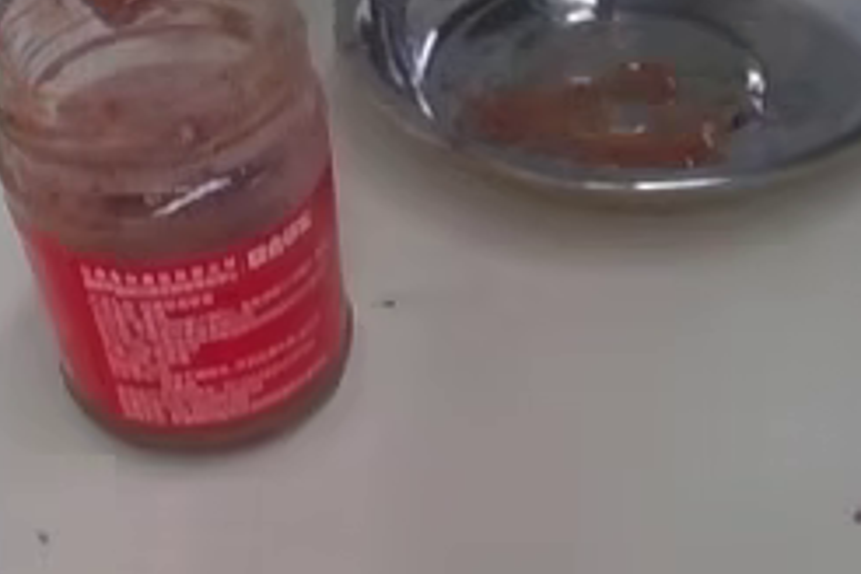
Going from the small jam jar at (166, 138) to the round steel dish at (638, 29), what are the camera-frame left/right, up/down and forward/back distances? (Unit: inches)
right by 3.9 / up by 2.1 / forward by 5.2
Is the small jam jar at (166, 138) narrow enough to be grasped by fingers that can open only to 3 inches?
yes
